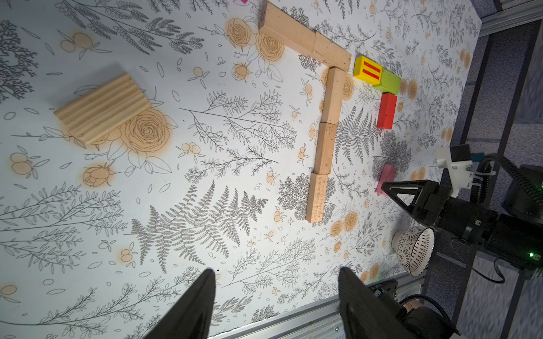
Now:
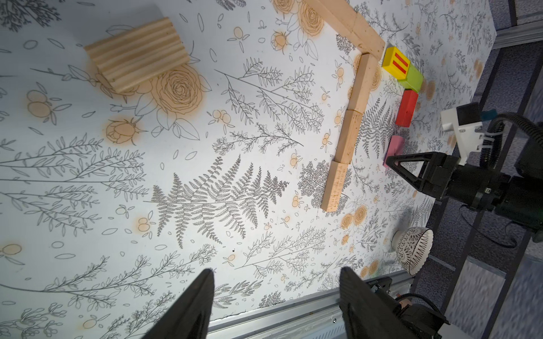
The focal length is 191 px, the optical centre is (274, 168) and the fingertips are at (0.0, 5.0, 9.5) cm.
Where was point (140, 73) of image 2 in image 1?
[106, 124]
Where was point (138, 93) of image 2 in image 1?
[109, 140]
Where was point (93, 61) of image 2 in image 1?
[63, 121]
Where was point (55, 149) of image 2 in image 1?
[38, 199]
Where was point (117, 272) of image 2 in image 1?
[105, 301]
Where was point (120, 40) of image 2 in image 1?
[85, 100]
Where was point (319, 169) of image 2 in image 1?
[299, 183]
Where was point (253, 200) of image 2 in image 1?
[232, 220]
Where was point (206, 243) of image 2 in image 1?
[189, 266]
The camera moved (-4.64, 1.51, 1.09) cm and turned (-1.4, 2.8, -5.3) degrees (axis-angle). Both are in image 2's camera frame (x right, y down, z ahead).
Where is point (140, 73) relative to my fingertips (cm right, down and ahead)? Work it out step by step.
In image 1: (106, 124)
Lens distortion: small
With the camera's turn undone = (106, 124) rotated by (1.4, -2.8, 5.3) degrees = (93, 100)
Disparity in x = 93 - 140 = -47 px
Pixels from centre = 93 - 274 = -181 px
Depth = (focal length × move right - pixels from centre × move ahead) / disparity = (191 × (-4.64) - (-181) × 1.09) / (-47) = (-886.24 - (-197.29)) / (-47) = -688.95 / (-47) = 14.7 cm
Right of the camera ≈ -10.3 cm
Down from the camera ≈ -6.9 cm
Offset = (right, down, depth) - fingertips = (-10.3, -6.9, 14.7) - (0.0, 5.0, 9.5) = (-10.3, -11.9, 5.2) cm
Is that point where the fingertips would close? no
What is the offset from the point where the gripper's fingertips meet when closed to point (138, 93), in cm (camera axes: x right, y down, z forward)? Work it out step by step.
In image 1: (109, 140)
Lens distortion: small
With the camera's turn undone = (109, 140) rotated by (1.4, -2.8, 5.3) degrees = (95, 117)
Disparity in x = 95 - 138 = -43 px
Pixels from centre = 95 - 274 = -179 px
Depth = (focal length × move right - pixels from centre × move ahead) / disparity = (191 × (-4.64) - (-179) × 1.09) / (-43) = (-886.24 - (-195.11)) / (-43) = -691.13 / (-43) = 16.1 cm
Right of the camera ≈ -11.5 cm
Down from the camera ≈ -5.9 cm
Offset = (right, down, depth) - fingertips = (-11.5, -5.9, 16.1) - (0.0, 5.0, 9.5) = (-11.5, -10.9, 6.6) cm
Is that point where the fingertips would close? no
